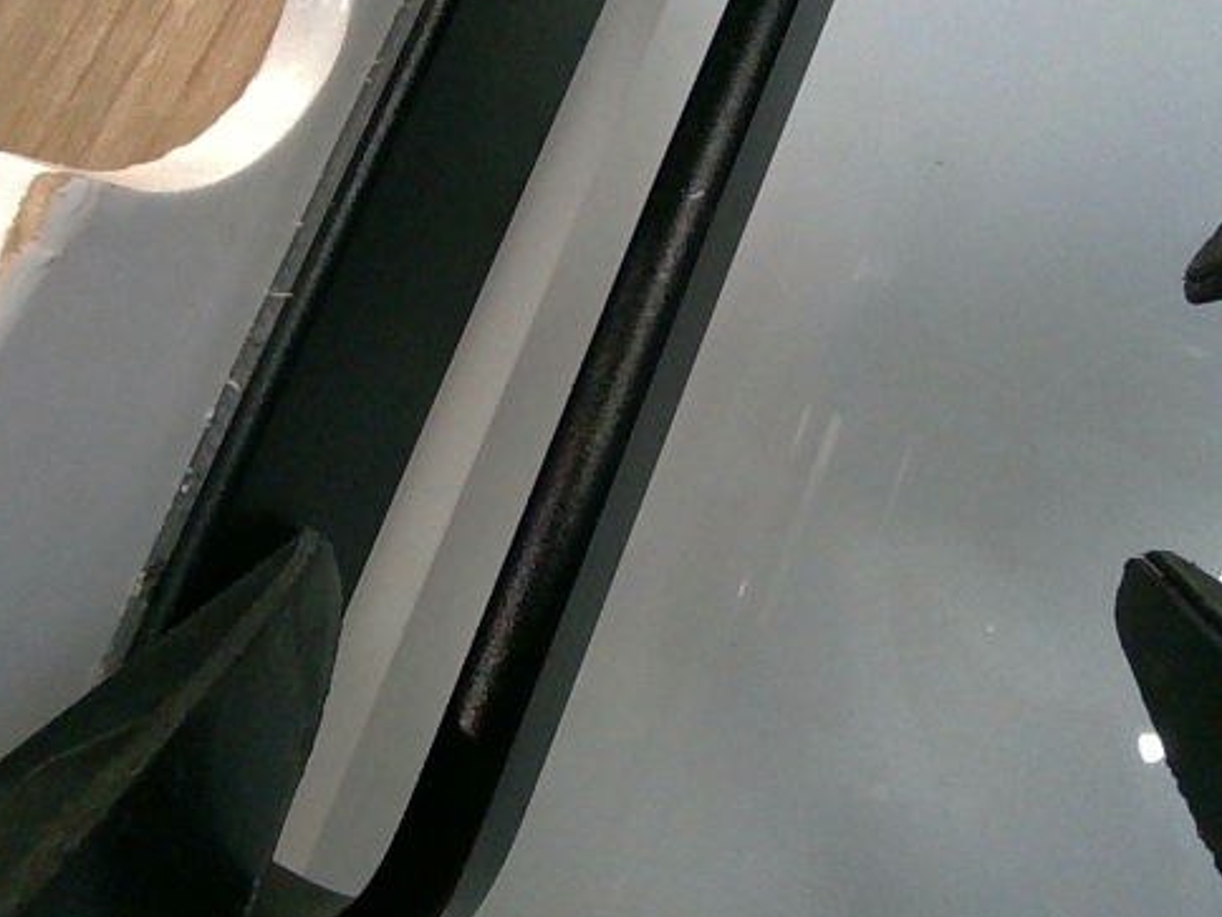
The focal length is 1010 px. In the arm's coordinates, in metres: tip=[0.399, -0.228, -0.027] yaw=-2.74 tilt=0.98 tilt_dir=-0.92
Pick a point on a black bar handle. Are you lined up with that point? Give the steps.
Black bar handle: at (642, 337)
Going straight down, the gripper lands at: (863, 722)
Error right in the picture ≈ 0.000 m
Error up in the picture ≈ 0.018 m
Picture right, in the arm's axes = (cos(yaw), sin(yaw)) = (cos(-2.74), sin(-2.74)) = (-0.920, -0.391)
Picture up, in the arm's axes = (-sin(yaw), cos(yaw)) = (0.391, -0.920)
Move = error right · picture right + error up · picture up = 0.000 · (-0.920, -0.391) + 0.018 · (0.391, -0.920) = (0.007, -0.017) m
Target = tip + move = (0.399, -0.228) + (0.007, -0.017) = (0.406, -0.245) m
Length of the move = √(0.007² + (-0.017)²) = 0.018 m
Lined up (within 0.02 m)? 0.018 < 0.02, so yes
